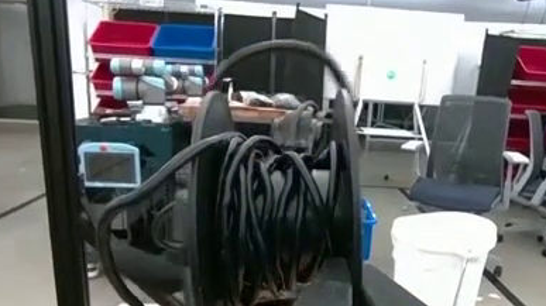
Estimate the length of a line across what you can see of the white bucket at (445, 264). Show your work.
True size ≈ 41.0 cm
Edges: (392, 245), (482, 275)
Size in pixels = √((482 − 392)² + (275 − 245)²) = 95 px
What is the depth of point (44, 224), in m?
3.16
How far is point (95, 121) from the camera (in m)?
2.30
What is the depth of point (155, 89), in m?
2.38
